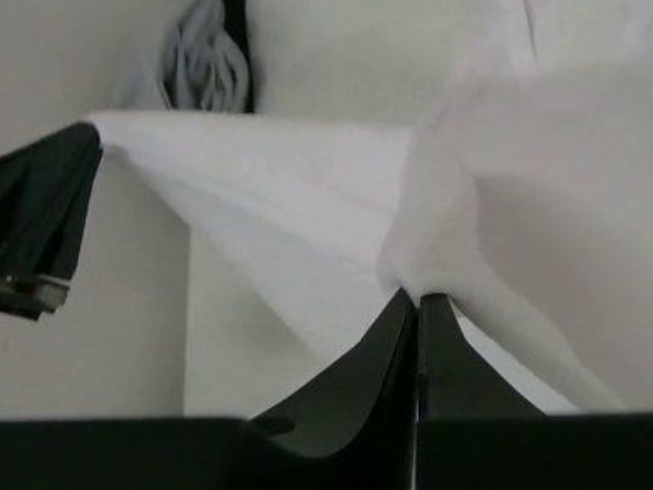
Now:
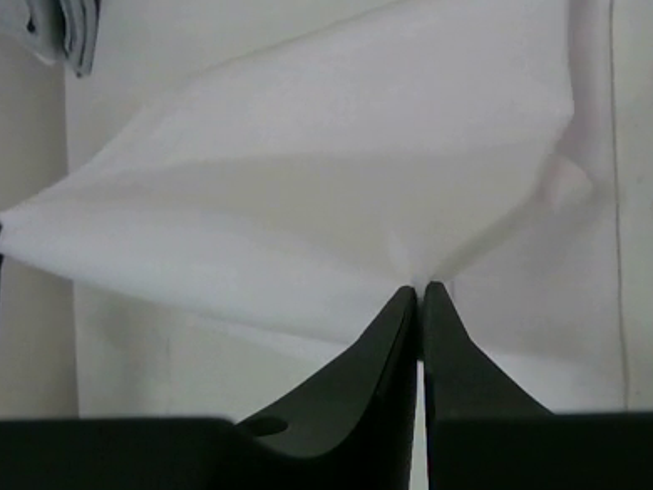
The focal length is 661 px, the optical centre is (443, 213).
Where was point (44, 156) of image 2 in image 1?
[162, 287]
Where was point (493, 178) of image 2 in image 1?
out of view
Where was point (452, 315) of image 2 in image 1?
on the gripper
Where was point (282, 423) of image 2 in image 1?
on the gripper
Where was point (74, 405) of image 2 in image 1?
out of view
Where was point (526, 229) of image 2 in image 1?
out of view
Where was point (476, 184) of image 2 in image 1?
out of view
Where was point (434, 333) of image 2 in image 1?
on the gripper
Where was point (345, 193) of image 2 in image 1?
hidden
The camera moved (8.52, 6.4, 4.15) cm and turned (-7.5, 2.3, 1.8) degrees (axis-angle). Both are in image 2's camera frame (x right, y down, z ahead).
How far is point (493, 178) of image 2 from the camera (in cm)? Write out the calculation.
Same point in image 1: out of view, so can't triangulate
Estimated depth ≈ 23.2 cm
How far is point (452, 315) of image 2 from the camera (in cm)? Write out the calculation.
Same point in image 1: it moves with the camera, so can't triangulate
Estimated depth ≈ 12.4 cm
